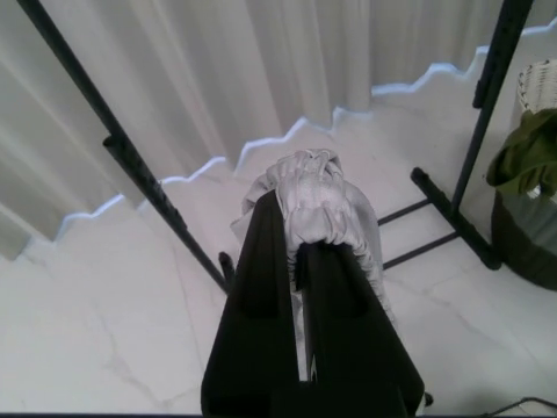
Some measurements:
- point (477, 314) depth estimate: 3.4 feet
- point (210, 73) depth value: 4.0 feet
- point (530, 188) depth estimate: 2.5 feet
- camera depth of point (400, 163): 4.5 feet
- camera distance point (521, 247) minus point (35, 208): -1.2 feet
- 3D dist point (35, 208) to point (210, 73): 2.7 feet
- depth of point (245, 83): 4.3 feet
